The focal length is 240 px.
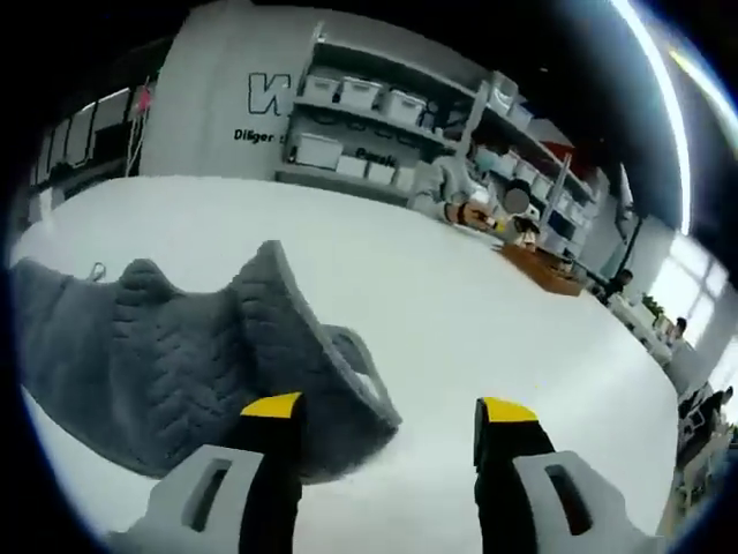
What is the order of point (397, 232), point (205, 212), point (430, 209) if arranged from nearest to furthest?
point (205, 212)
point (397, 232)
point (430, 209)

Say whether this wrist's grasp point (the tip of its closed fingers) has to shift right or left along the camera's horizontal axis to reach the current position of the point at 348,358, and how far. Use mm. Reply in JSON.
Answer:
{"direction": "left", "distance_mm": 41}

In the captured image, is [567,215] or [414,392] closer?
[414,392]

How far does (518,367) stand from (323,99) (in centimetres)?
213.4

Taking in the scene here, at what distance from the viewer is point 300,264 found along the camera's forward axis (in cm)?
32.3

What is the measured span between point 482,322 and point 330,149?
2016mm

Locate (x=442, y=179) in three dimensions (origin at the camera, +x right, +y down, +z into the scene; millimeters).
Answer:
(300, -542, 1109)

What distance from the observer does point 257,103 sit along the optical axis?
5.362 ft

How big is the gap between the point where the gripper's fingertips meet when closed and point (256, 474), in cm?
9.0

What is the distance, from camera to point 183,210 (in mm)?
363

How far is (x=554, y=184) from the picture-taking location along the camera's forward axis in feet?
7.77

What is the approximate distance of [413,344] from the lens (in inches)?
10.01

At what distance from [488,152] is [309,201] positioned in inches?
37.40

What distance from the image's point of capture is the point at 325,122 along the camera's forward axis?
1.96 m

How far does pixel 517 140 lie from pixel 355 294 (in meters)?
3.06

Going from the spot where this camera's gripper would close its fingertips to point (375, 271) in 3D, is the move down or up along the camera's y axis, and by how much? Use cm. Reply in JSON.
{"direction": "up", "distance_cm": 8.0}

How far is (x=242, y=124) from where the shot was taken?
170.2 cm

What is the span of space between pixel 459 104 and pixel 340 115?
1.25 meters

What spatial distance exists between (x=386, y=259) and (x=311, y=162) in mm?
1853

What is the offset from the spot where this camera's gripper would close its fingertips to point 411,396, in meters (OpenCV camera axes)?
(0.014, 0.037, 0.066)

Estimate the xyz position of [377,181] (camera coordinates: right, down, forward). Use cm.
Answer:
(-3.9, -96.8, 208.0)

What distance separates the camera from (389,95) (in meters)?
1.50

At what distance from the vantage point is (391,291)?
336mm

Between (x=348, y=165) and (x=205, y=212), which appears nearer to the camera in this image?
(x=205, y=212)

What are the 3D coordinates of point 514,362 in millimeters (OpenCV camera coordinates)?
(175, 98, 277)

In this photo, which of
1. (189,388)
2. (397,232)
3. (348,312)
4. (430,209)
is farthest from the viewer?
(430,209)

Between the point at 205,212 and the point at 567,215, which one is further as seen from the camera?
the point at 567,215
